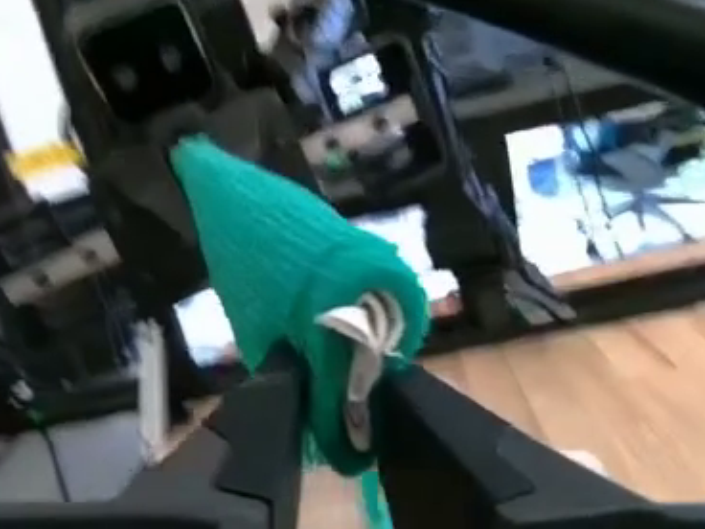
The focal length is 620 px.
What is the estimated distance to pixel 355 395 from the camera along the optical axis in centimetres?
9.8

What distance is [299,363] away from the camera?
0.324 ft

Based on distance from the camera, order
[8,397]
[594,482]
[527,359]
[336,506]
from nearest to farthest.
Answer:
[594,482] → [336,506] → [527,359] → [8,397]

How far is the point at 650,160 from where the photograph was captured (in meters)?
2.862

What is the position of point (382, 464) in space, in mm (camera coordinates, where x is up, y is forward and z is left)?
(-30, 95, -4)

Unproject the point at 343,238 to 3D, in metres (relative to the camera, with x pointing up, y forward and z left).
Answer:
(0.004, 0.105, 0.002)

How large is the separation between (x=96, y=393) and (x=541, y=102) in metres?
0.738

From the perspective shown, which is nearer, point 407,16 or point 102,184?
point 102,184

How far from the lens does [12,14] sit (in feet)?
7.570

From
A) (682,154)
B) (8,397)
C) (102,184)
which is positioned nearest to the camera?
(102,184)

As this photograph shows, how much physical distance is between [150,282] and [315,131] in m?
0.087

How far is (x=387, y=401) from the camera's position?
9.2 cm

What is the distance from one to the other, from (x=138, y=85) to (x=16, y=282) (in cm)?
8.9

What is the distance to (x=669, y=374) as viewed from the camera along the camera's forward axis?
0.564m

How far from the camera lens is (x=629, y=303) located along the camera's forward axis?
0.680m

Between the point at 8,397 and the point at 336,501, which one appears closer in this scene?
the point at 336,501

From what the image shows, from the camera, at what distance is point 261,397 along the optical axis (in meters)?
0.083

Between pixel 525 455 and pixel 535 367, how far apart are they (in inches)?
22.94

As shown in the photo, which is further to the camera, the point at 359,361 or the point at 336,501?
the point at 336,501

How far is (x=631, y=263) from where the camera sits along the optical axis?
0.781 meters

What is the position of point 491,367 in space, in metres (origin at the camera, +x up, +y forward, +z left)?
(-0.103, 0.644, -0.137)

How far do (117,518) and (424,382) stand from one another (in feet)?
0.204

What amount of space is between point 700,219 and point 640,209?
24.4 cm
